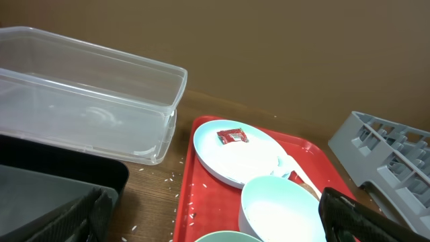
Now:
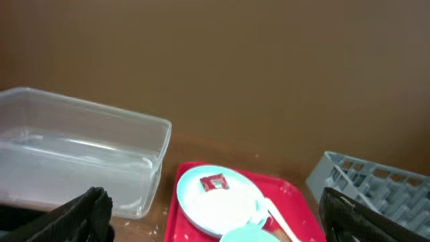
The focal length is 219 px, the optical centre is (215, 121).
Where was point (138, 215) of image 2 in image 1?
[152, 162]
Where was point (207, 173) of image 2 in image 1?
[225, 127]
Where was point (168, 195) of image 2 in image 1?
[183, 147]
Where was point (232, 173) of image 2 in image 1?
[251, 129]
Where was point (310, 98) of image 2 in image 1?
[338, 54]
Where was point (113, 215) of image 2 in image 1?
[127, 160]
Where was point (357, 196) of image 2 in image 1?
[392, 153]
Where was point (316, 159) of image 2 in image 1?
[338, 124]
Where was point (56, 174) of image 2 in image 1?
[64, 112]
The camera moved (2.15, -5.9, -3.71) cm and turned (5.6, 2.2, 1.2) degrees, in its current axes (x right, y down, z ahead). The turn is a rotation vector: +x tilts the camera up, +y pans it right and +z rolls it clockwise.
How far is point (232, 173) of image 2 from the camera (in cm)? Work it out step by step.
In image 1: (251, 129)
Lens distortion: small
Corrected for the turn = (251, 129) rotated by (-5.6, -2.2, -1.2) degrees = (243, 150)
Disparity in y = 150 - 173 = -23 px
Pixels from centre = 150 - 121 = 29 px
Depth = (focal length * move down - pixels from centre * move ahead) / disparity = (219 * (-5.9) - 29 * (-3.71)) / (-23) = (-1292.1 - (-107.59)) / (-23) = -1184.51 / (-23) = 51.5 cm
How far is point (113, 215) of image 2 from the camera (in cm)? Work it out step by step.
In image 1: (127, 160)
Lens distortion: small
Corrected for the turn = (127, 160) rotated by (-5.6, -2.2, -1.2) degrees = (116, 185)
Disparity in y = 185 - 215 = -30 px
Pixels from centre = 185 - 121 = 64 px
Depth = (focal length * move down - pixels from centre * move ahead) / disparity = (219 * (-5.9) - 64 * (-3.71)) / (-30) = (-1292.1 - (-237.44)) / (-30) = -1054.66 / (-30) = 35.2 cm
